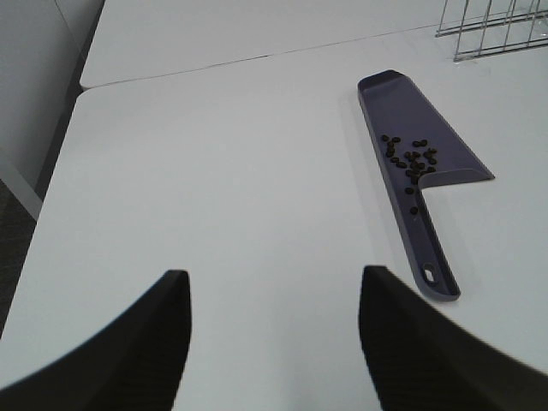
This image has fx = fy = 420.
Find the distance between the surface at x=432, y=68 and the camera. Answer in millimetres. 624mm.
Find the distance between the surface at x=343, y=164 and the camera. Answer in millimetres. 512mm.
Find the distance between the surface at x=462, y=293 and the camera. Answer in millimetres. 379mm.
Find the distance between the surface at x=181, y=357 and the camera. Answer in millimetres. 111mm.
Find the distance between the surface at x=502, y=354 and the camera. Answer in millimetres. 77mm.
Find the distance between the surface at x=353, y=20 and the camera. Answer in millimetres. 742mm.
